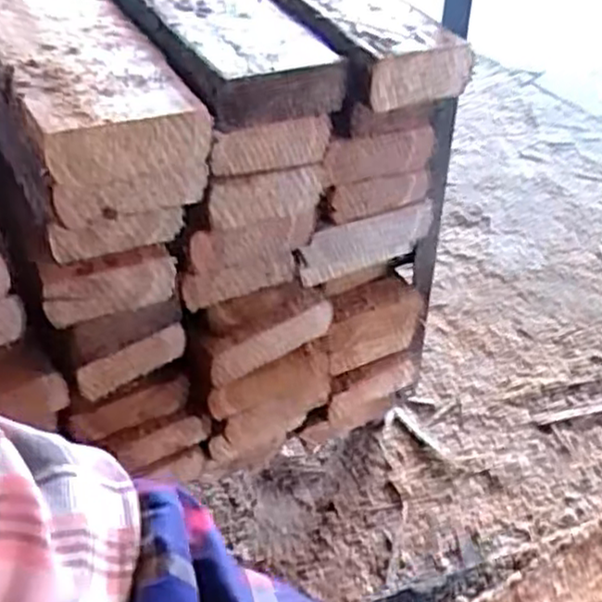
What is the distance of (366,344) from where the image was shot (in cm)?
135.9

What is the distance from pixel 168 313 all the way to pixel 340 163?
33.2cm

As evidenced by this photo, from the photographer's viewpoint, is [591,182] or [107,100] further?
[591,182]

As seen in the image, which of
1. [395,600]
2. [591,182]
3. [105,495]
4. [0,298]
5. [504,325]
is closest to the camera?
[105,495]

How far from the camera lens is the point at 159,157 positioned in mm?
836

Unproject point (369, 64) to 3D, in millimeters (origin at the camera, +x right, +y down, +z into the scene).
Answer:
(87, -299, 902)

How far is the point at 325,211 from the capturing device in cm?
108.6

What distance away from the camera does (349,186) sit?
109.7cm

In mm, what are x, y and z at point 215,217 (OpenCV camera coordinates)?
(-114, -113, 976)

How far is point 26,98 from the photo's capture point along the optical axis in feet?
2.670

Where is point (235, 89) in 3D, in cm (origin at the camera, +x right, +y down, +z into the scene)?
(-7.6, -24.7, 84.1)

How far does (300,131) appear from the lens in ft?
3.080

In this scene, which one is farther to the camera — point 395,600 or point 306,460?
point 306,460

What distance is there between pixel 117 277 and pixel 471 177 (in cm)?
188.9

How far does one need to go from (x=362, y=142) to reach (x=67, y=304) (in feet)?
1.515

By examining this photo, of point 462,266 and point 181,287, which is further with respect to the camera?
point 462,266

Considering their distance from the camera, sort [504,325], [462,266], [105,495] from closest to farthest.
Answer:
[105,495] → [504,325] → [462,266]

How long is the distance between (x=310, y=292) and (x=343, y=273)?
0.230 feet

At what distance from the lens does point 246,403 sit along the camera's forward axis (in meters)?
1.214

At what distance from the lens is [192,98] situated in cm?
84.5

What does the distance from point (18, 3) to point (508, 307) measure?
1.481 m

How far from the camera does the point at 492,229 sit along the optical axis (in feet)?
7.614

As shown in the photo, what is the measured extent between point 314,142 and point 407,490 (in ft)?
3.018
